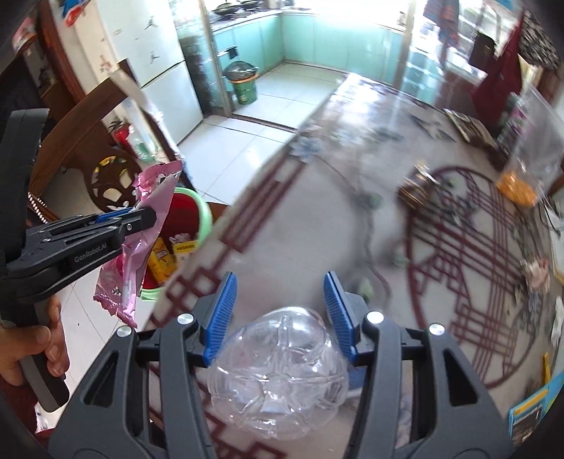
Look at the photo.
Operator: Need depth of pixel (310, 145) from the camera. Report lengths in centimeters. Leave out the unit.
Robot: 36.3
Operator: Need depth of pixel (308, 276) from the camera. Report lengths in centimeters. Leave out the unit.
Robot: 25.6
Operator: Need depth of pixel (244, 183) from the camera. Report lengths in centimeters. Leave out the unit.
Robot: 129.3
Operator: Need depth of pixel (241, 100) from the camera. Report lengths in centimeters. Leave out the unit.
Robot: 172.8
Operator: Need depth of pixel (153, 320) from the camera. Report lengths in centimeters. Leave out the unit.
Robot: 23.4
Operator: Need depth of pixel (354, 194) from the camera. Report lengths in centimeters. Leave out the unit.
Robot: 30.8
